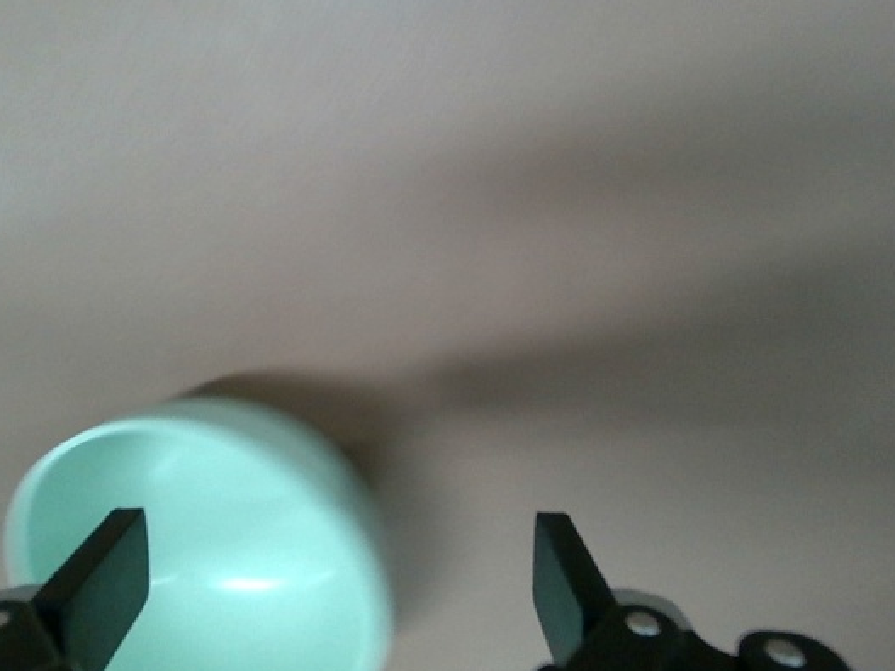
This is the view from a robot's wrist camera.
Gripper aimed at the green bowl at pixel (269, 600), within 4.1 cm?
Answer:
nope
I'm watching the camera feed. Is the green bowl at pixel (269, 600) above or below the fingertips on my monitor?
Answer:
below
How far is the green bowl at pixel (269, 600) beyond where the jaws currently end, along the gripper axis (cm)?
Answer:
about 8.8 cm
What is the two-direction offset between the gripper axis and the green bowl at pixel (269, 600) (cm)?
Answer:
left 3.7 cm, down 7.5 cm
